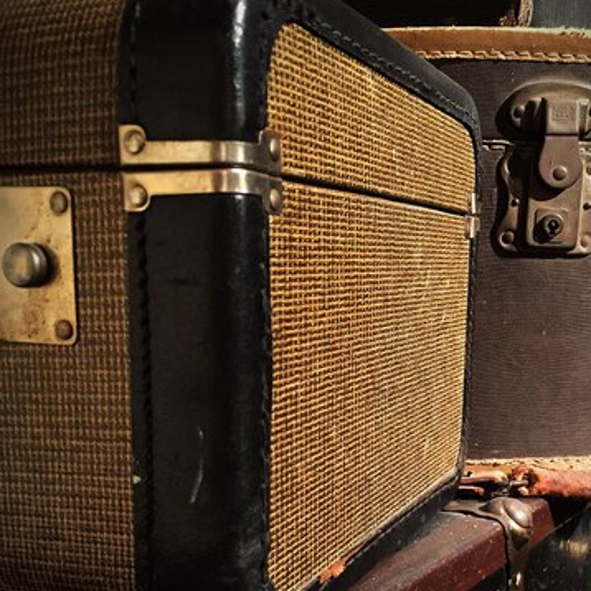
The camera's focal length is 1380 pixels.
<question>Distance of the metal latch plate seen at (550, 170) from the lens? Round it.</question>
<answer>around 0.59 m</answer>
